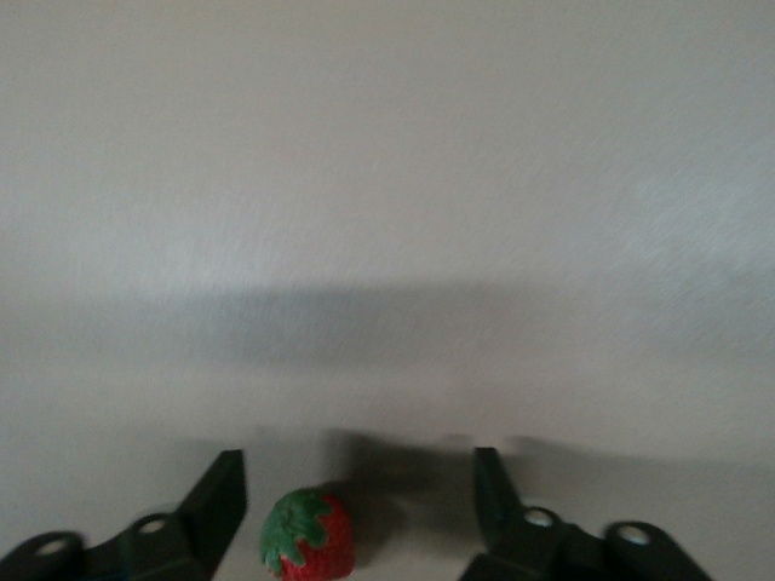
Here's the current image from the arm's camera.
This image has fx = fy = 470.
How much should the hand move in the plane at right angles to the fingers to point right at the strawberry (m)? Answer in a sentence.
Answer: Shift 0.016 meters left and 0.016 meters down.
Range to the strawberry (m)? Tell me briefly.
Answer: About 0.152 meters.
